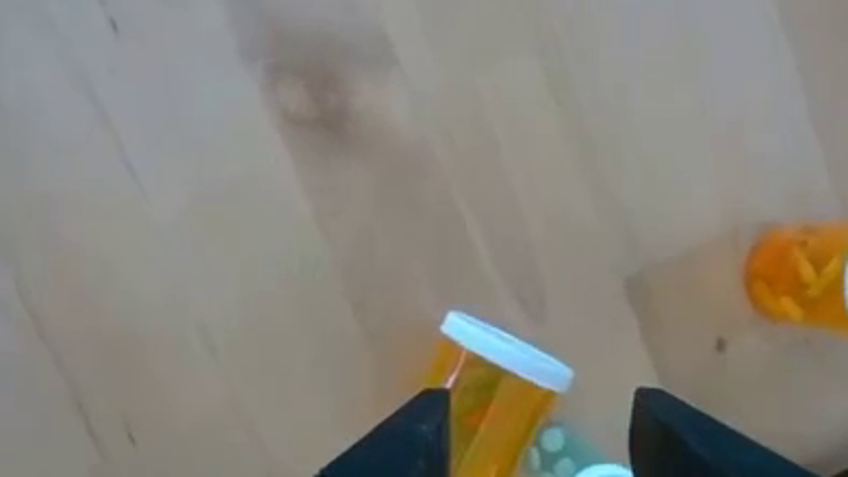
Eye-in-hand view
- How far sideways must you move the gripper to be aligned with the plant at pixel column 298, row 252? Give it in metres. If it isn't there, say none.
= none
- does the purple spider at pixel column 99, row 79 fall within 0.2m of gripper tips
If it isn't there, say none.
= none
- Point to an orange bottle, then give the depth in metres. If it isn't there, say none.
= column 495, row 419, 0.212m
